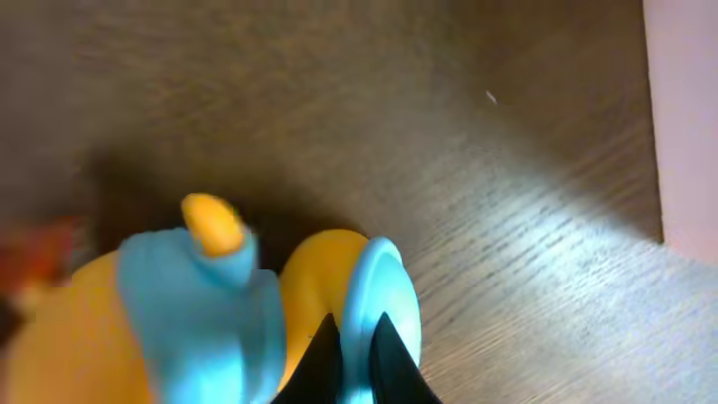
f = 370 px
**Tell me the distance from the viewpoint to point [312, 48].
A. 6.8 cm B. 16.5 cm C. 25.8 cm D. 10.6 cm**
D

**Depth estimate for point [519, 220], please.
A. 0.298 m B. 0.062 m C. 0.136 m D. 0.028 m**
C

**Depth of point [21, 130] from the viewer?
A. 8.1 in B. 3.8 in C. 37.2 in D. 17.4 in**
B

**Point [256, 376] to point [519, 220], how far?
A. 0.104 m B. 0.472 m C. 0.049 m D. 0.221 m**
A

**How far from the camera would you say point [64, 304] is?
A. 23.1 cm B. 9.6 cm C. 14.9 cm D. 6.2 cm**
B

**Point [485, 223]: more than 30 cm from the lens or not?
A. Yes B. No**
B

